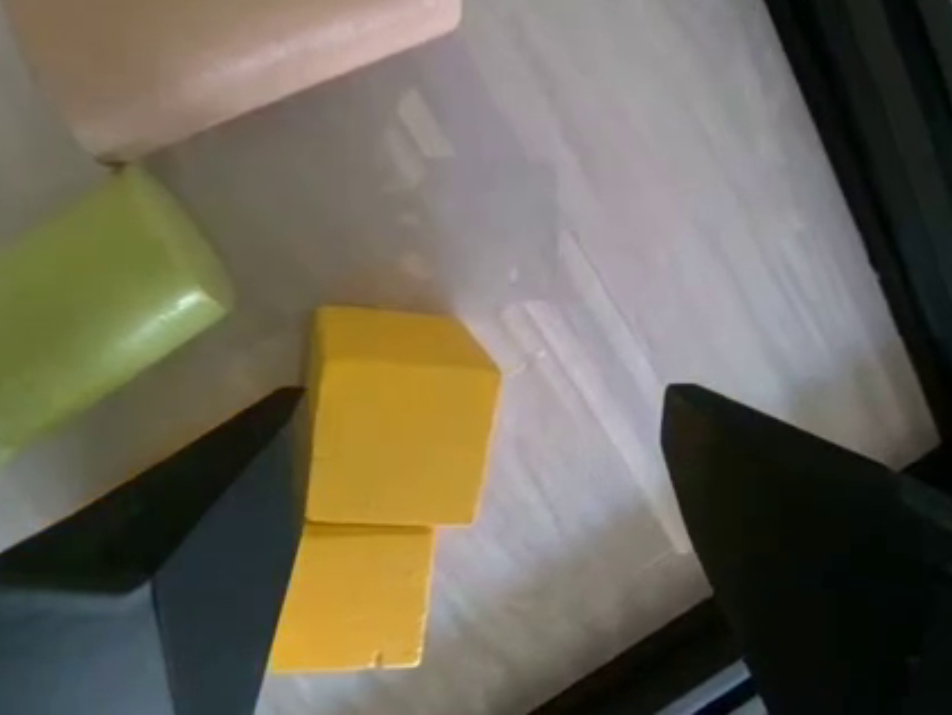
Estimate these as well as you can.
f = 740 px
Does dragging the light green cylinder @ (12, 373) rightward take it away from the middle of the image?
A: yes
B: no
B
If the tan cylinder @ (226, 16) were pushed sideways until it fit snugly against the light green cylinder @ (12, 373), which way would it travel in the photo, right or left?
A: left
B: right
A
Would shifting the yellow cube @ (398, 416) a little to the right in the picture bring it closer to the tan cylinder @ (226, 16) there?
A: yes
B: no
B
